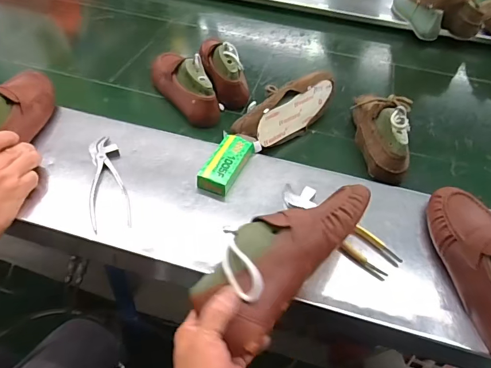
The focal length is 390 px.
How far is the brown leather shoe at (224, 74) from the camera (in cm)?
85.7
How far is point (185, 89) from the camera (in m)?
0.766
